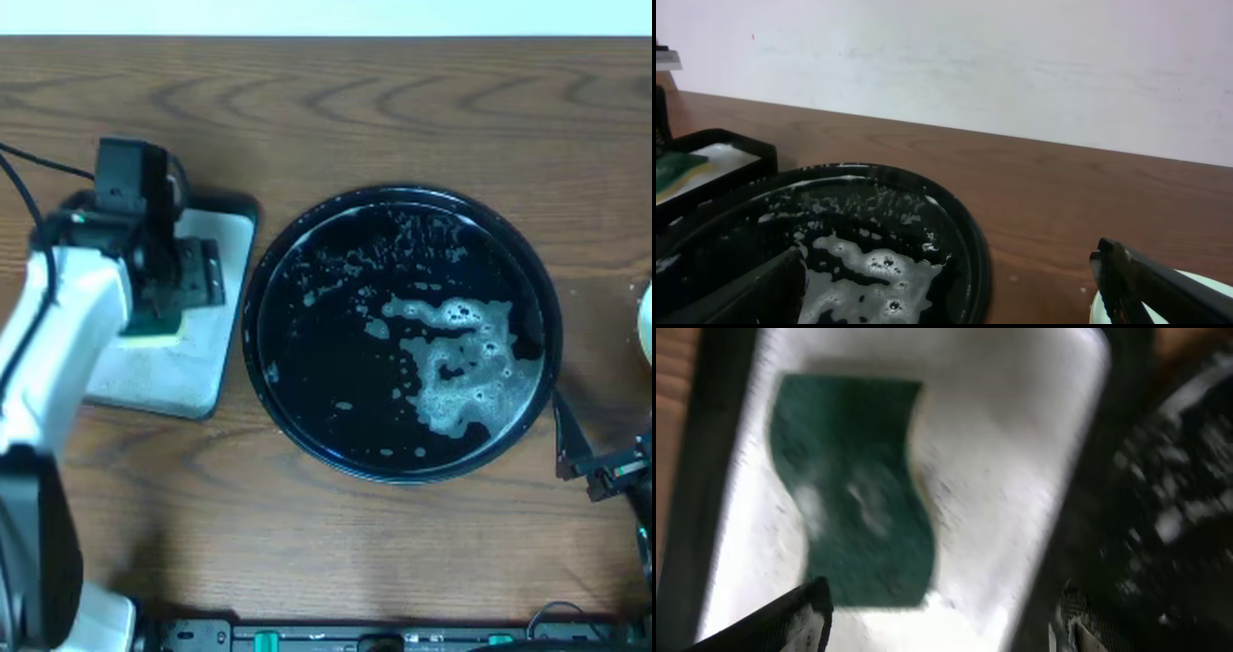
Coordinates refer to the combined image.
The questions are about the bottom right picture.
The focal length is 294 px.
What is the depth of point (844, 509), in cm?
13.9
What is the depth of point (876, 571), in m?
0.145
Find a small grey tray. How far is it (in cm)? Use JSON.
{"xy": [1017, 454], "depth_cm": 16.5}
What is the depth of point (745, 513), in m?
0.159
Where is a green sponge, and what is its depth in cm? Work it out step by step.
Location: (851, 490)
Edge pixels: (840, 377), (863, 605)
Size in the image = √((863 - 840)² + (605 - 377)²) = 229 px
Real size ≈ 11.1 cm
Distance from the camera = focal length · real size / size in the image = 294 · 11.1 / 229 = 14.3 cm
